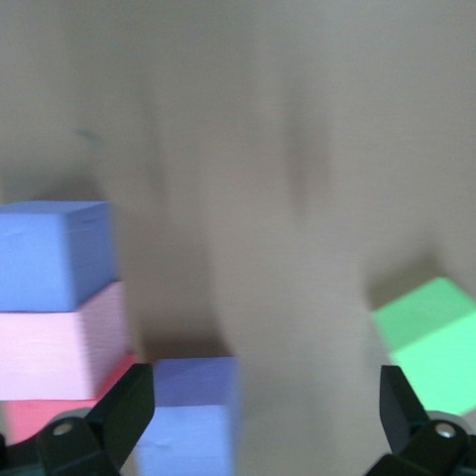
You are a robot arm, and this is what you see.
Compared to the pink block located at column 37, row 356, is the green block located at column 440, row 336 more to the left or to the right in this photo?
Right

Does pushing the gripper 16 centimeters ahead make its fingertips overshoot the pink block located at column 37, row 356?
Yep

